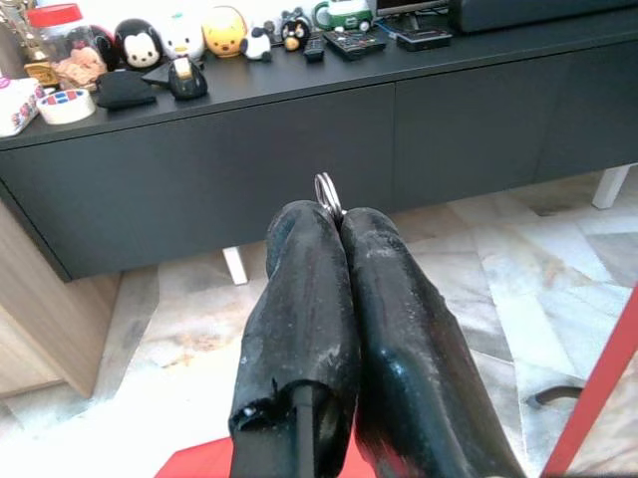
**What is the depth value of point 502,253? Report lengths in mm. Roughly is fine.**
1110

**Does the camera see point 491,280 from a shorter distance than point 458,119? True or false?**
false

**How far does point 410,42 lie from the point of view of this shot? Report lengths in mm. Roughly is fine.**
855

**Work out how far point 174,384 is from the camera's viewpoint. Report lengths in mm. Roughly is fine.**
916

